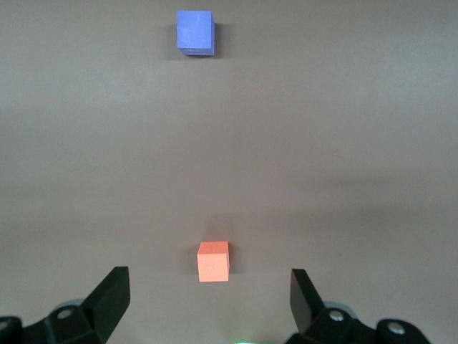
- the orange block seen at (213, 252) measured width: 6.3 centimeters
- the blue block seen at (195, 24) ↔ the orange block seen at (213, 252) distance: 43.3 centimeters
